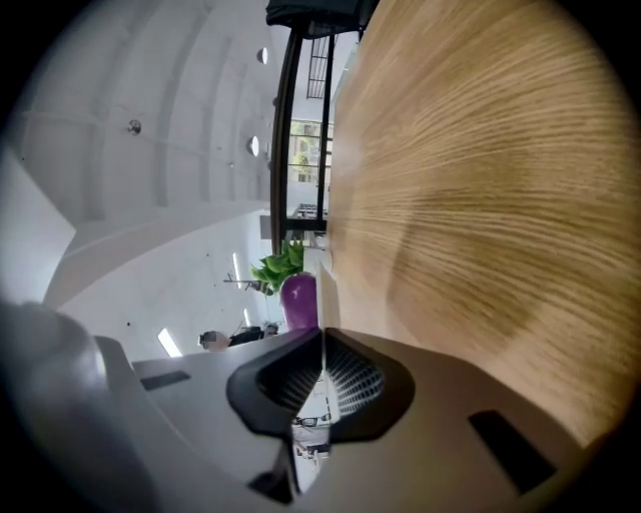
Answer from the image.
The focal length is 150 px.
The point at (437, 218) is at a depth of 102 mm.
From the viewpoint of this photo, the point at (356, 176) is 284 mm away.
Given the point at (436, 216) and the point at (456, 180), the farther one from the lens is the point at (436, 216).
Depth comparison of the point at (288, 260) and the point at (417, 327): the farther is the point at (288, 260).
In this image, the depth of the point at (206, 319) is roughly 3632 mm.
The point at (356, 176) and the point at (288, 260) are 294 mm apart.
